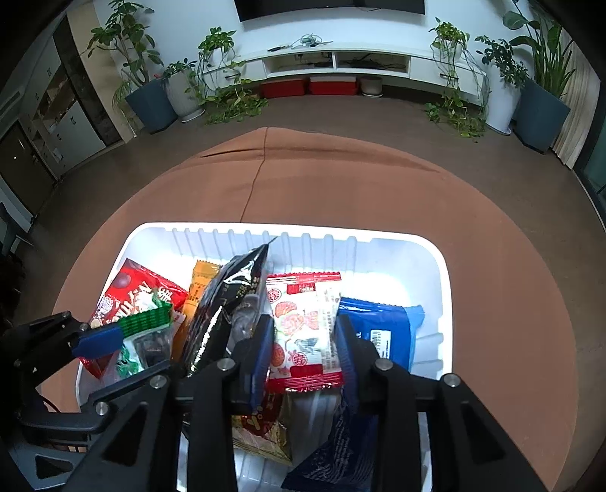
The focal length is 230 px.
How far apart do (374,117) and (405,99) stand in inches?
18.14

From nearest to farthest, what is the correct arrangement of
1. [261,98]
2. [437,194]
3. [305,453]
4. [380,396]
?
[380,396] < [305,453] < [437,194] < [261,98]

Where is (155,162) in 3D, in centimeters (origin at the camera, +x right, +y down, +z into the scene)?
(-106.2, -71.2, 130.4)

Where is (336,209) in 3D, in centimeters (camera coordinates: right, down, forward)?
(2.9, -4.6, 19.9)

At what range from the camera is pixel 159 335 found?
4.62 inches

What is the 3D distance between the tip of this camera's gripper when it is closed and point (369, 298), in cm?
5.1

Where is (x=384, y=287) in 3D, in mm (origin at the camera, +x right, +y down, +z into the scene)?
(56, 18, 153)

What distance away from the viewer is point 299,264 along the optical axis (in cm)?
16.9

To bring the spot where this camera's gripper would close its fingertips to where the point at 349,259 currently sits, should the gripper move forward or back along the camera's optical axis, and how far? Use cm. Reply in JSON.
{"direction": "forward", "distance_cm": 2.9}

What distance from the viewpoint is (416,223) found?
0.179m

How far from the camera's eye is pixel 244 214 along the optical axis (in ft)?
0.706

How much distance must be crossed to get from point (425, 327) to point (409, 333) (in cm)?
1.4

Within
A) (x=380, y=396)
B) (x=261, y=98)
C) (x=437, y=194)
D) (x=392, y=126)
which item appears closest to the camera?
(x=380, y=396)

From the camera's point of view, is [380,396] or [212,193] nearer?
[380,396]

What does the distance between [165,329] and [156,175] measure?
1.486 m

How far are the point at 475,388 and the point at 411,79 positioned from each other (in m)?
1.746

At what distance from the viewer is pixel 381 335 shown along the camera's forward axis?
11.6 cm

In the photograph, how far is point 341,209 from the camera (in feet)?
0.649

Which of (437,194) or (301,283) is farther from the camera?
(437,194)

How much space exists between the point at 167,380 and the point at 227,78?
1.902 meters

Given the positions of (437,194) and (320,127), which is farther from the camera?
(320,127)

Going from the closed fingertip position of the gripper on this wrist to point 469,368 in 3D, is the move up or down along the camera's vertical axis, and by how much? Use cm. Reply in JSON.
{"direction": "down", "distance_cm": 3.5}

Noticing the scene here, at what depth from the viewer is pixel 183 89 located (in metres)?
1.273

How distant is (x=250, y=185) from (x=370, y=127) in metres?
1.150

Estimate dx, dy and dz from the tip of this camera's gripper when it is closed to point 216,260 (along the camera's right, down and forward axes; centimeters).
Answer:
(-7.2, -3.7, 5.3)

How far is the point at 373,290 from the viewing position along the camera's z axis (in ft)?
0.506

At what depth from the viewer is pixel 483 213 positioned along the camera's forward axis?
0.566 feet
